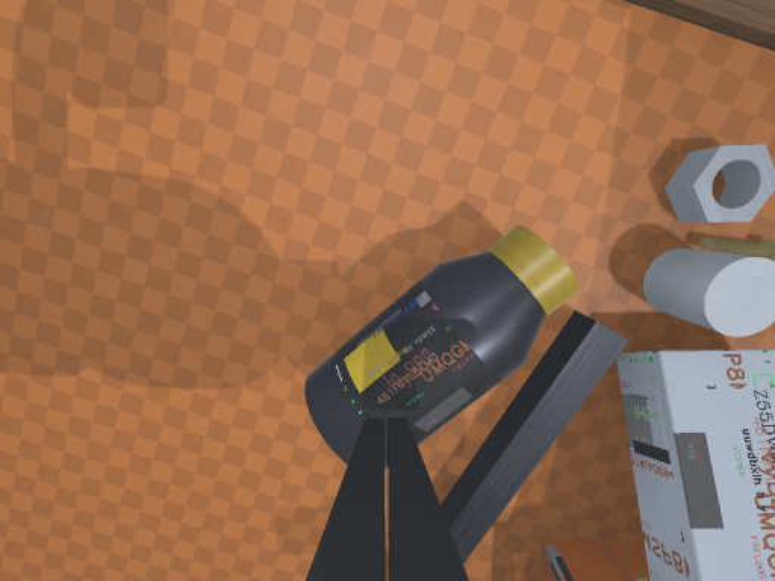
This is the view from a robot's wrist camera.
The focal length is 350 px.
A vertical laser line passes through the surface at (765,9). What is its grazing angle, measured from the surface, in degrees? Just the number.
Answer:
90
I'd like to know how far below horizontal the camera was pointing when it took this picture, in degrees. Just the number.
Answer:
78
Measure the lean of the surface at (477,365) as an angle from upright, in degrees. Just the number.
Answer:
79
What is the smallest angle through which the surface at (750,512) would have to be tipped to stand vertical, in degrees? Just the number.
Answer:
65
